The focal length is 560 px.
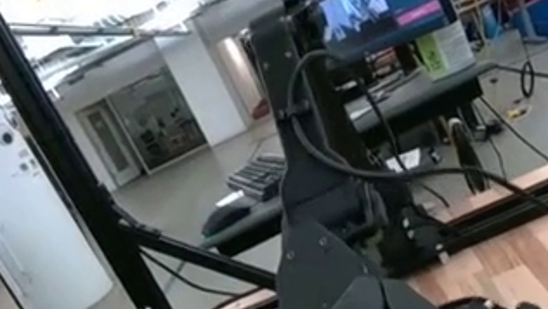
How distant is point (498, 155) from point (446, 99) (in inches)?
95.45

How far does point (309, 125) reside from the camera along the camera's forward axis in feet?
1.578

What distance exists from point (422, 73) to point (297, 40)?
94.1 centimetres

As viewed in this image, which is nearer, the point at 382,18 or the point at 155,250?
the point at 155,250

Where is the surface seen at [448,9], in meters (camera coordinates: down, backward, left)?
(-0.265, -1.032, -0.322)

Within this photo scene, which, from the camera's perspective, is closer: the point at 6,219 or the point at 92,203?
the point at 92,203

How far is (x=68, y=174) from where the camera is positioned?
789 mm

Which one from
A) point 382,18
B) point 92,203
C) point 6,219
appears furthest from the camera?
point 6,219

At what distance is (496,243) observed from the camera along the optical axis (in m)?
0.736

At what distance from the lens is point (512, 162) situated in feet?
10.605

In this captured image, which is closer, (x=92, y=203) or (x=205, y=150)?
(x=92, y=203)

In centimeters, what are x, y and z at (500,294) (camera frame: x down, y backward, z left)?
(16.1, -61.5, -26.2)

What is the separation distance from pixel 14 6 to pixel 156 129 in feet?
5.214

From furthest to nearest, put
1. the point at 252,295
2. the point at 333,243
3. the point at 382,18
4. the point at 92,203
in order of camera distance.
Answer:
the point at 382,18, the point at 252,295, the point at 92,203, the point at 333,243

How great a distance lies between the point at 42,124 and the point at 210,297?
0.433m

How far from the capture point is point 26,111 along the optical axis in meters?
0.779

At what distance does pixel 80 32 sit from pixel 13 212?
199.2 centimetres

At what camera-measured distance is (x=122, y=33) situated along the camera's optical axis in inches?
217.19

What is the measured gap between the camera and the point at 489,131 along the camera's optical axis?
3.828 metres

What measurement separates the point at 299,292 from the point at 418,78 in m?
1.102

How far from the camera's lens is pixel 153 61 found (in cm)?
557.0

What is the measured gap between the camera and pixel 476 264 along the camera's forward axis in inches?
27.85

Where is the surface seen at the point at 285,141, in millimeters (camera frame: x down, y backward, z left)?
(-10, -483, -11)
